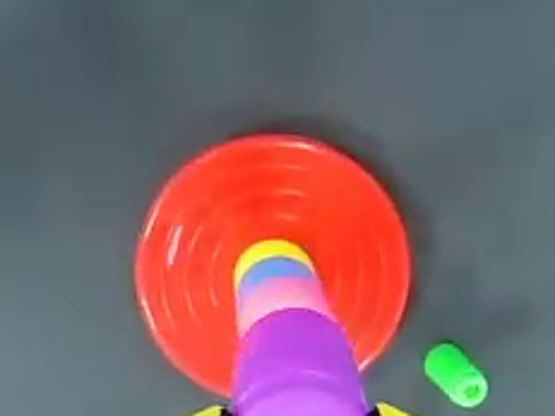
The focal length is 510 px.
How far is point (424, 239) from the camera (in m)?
0.331
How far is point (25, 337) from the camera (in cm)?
30.7
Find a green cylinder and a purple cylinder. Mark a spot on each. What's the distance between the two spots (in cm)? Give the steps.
Green cylinder: at (455, 376), depth: about 30.5 cm
Purple cylinder: at (301, 402), depth: about 10.0 cm
Gap across the image: about 10.7 cm
Depth gap = 30.5 - 10.0 = 20.5 cm
Straight-line distance = sqrt(gap across the image^2 + depth gap^2) = sqrt(10.7^2 + 20.5^2) = 23.1 cm
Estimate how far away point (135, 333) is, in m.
0.316
